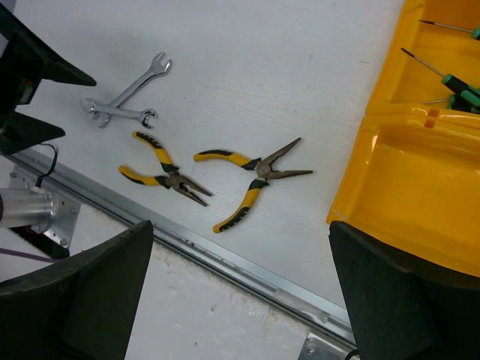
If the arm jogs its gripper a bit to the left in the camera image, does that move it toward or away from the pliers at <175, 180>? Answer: Toward
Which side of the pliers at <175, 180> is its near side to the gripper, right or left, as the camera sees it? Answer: Right
